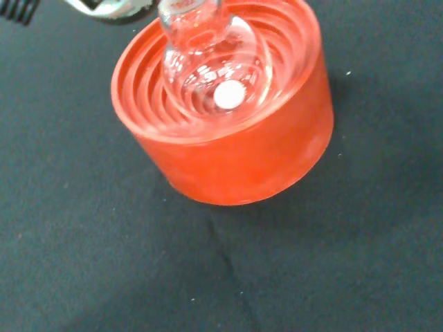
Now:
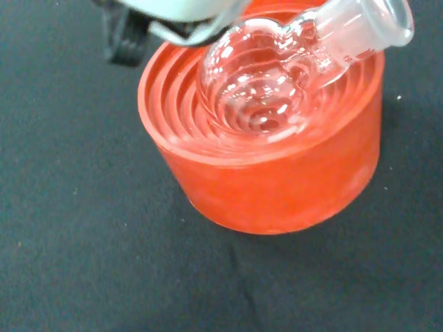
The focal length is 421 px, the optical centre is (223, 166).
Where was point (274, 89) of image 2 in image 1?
[232, 74]
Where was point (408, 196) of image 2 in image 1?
[359, 159]
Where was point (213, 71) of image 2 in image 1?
[176, 65]
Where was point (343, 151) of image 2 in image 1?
[294, 123]
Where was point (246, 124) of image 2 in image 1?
[212, 108]
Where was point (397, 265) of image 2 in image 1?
[351, 218]
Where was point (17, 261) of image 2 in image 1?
[19, 251]
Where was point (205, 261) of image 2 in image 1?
[187, 233]
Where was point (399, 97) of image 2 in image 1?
[348, 73]
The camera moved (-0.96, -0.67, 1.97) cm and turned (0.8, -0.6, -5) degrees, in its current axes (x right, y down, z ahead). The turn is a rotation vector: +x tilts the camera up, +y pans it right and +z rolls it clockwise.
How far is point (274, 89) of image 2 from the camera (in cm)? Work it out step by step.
Same point in image 1: (232, 74)
Lens distortion: small
With the camera's turn undone = (232, 74) rotated by (-0.8, 0.6, 5) degrees = (244, 81)
Parallax in x = 244 − 274 = -30 px
Pixels from centre = 244 − 223 = 21 px
Depth = (focal length × move right − pixels from centre × move ahead) / parallax = (421 × (-0.96) − 21 × 1.97) / (-30) = (-404.16 − 41.37) / (-30) = -445.53 / (-30) = 14.9 cm
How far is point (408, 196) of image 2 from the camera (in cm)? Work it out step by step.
Same point in image 1: (359, 159)
Lens distortion: small
With the camera's turn undone = (359, 159) rotated by (-0.8, 0.6, 5) degrees = (364, 177)
Parallax in x = 364 − 408 = -44 px
Pixels from centre = 364 − 223 = 141 px
Depth = (focal length × move right − pixels from centre × move ahead) / parallax = (421 × (-0.96) − 141 × 1.97) / (-44) = (-404.16 − 277.77) / (-44) = -681.93 / (-44) = 15.5 cm
